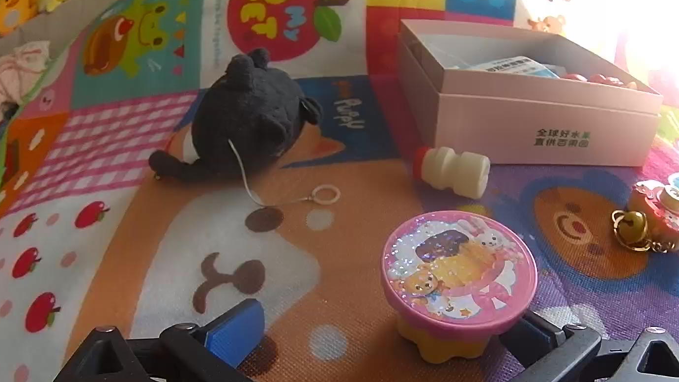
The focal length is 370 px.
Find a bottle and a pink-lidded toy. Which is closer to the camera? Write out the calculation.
Bottle: at (452, 173), depth ≈ 21.2 cm
Pink-lidded toy: at (459, 272), depth ≈ 12.3 cm
Comparison: 12.3 < 21.2
Answer: pink-lidded toy
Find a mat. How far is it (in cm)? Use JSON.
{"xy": [328, 165], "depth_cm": 25.5}
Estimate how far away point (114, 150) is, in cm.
28.6
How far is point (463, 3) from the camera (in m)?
0.407
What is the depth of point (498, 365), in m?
0.139
